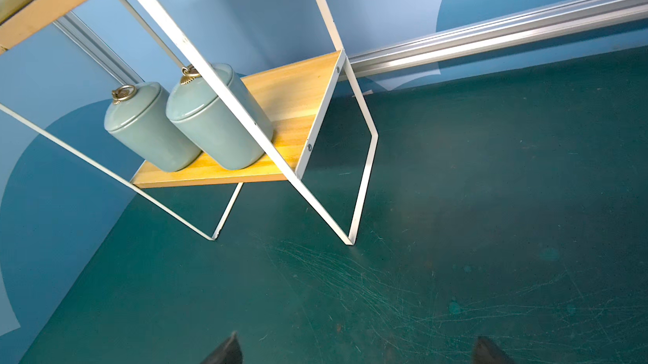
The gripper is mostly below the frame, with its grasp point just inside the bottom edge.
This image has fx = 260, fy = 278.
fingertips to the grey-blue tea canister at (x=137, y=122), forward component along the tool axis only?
Ignoring sideways offset, the grey-blue tea canister at (x=137, y=122) is ahead of the fingertips along the tool axis by 24.0 centimetres.
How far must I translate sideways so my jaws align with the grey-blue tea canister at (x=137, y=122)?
Lining my fingers up with the grey-blue tea canister at (x=137, y=122) takes a sideways move of 24.2 centimetres to the left.
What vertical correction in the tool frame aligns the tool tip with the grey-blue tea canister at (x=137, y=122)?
In the wrist view, the vertical jog that puts the tool tip in line with the grey-blue tea canister at (x=137, y=122) is 3.9 centimetres up.
